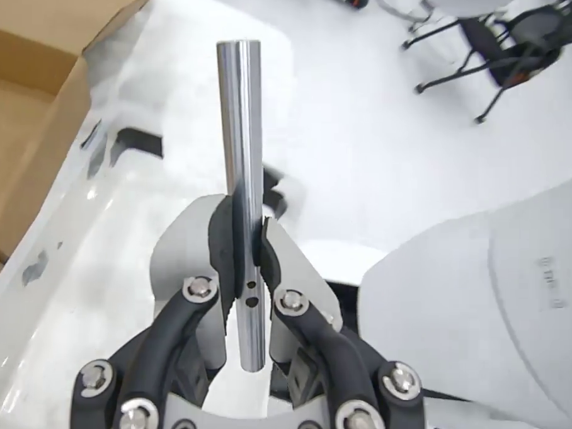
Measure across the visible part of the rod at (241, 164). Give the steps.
Actual size ≈ 14.3 cm
Edge pixels: (238, 40), (248, 371)
Size in the image = √((248 - 238)² + (371 - 40)²) = 331 px
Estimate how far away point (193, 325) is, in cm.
8.3
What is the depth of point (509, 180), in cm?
202.8
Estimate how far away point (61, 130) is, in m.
0.296
